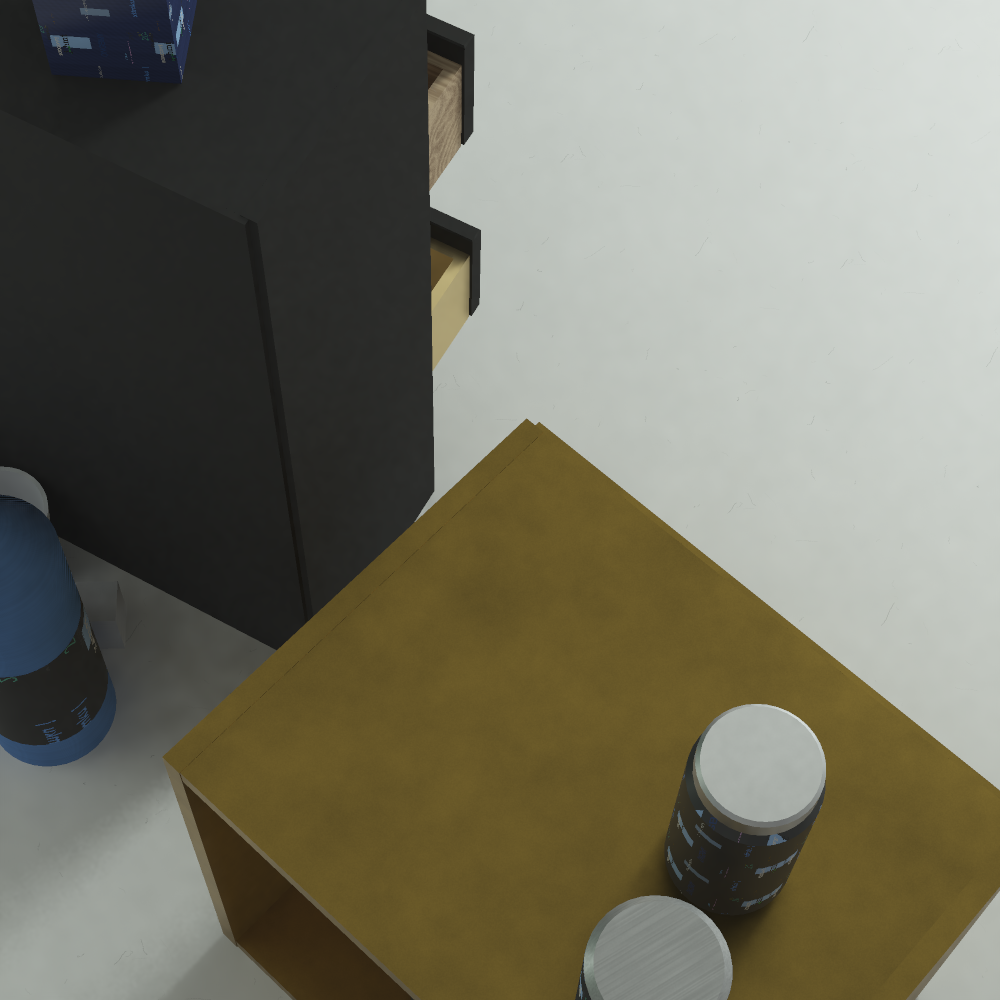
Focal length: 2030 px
* **additional distance pixel (155,761) beyond pixel (447,889):** 1.2 feet.
* **which nearer pixel (159,26) or pixel (904,69):** Pixel (159,26).
* **the jar at pixel (744,808) depth (from camera):** 3.0 feet.
